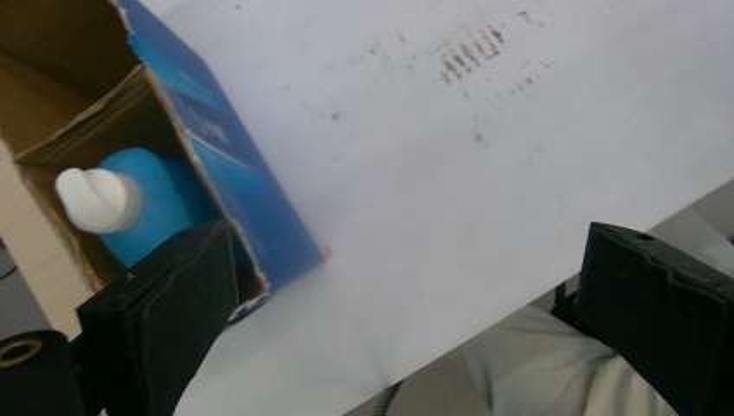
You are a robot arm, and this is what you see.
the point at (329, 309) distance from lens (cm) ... 37.5
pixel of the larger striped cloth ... Not in frame.
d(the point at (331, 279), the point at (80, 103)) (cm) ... 27.0
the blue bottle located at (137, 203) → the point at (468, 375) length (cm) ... 49.5
